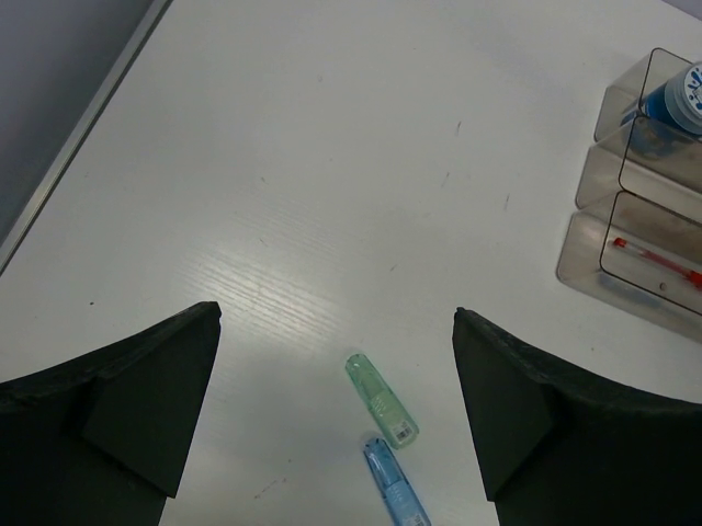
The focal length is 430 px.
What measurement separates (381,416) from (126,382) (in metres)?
0.289

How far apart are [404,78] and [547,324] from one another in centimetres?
27.4

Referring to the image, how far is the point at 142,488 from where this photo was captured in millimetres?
97

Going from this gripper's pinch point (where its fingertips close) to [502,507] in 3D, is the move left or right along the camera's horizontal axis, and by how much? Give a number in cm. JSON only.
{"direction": "right", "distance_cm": 4.1}

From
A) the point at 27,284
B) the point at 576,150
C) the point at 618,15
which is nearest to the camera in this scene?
the point at 27,284

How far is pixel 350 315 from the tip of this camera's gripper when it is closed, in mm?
226

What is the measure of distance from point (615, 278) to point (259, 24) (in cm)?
39.7

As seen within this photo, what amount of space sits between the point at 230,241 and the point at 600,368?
358 mm

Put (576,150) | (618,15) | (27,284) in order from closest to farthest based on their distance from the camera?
(27,284), (576,150), (618,15)

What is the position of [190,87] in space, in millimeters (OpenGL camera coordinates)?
(-146, 164, -388)

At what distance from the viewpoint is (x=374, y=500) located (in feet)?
1.149

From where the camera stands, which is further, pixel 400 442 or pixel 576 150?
pixel 576 150

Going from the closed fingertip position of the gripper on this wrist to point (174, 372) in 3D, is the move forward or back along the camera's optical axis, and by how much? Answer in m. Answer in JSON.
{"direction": "back", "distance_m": 0.035}

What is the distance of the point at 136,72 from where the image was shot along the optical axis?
383 mm

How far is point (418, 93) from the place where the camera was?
421mm

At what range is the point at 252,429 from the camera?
34.6 cm

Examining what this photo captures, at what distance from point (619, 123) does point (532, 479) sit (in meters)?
0.435

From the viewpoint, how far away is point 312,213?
385mm

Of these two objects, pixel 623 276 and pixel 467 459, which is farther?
pixel 623 276

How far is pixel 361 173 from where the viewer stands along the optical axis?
398 mm

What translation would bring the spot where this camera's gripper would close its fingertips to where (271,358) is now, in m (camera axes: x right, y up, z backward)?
(-0.060, -0.060, -0.208)

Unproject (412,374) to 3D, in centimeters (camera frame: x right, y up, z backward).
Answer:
(5.4, -9.3, -37.3)

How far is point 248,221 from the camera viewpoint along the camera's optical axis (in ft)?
1.230

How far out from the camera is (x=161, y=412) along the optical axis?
10.6 centimetres

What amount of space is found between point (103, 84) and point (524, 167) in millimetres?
402

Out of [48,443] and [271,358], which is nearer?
[48,443]

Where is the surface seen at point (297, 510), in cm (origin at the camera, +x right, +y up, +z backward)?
(-4.2, -19.4, -34.1)
